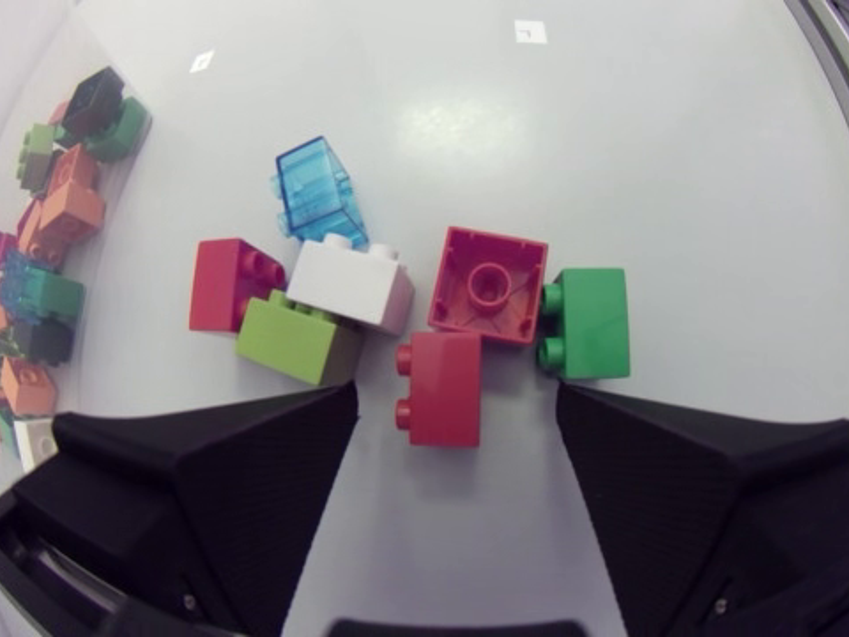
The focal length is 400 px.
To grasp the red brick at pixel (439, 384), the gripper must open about 1.9 centimeters.
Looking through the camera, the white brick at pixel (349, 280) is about 11.4 centimeters away.
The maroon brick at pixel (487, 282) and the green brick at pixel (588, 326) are 3.5 centimeters apart.
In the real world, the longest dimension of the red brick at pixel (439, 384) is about 3.1 centimeters.
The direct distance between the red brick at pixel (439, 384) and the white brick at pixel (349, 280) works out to 4.0 centimeters.
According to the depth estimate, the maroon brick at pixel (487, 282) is 12.6 centimeters from the camera.
